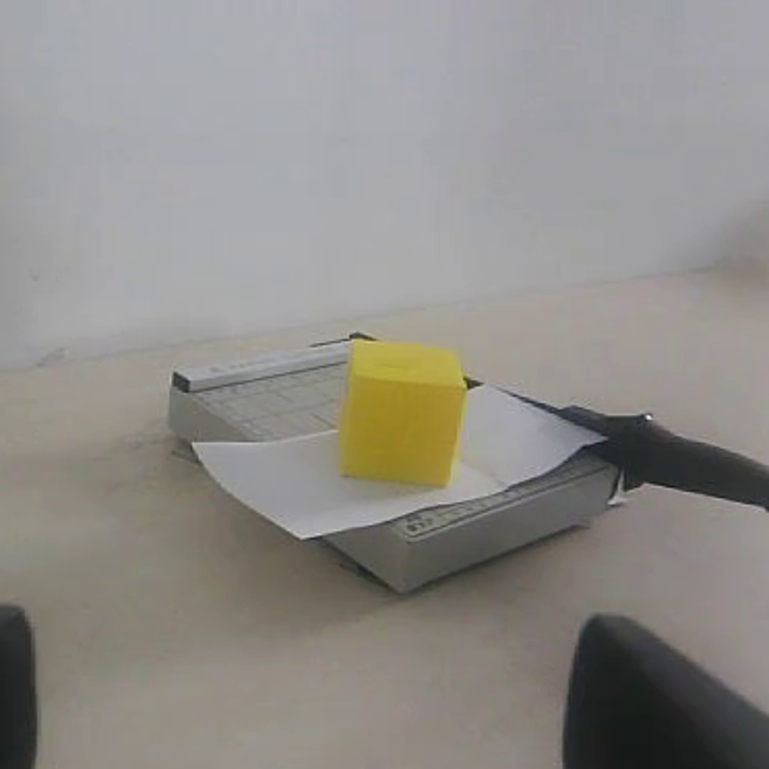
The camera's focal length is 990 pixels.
lateral offset of the yellow cube from the gripper fingers? Tell me briefly. Roughly 2.2 in to the right.
what's the forward distance to the yellow cube from the fingertips along the tool axis
Tell me briefly. It's 15.9 in.
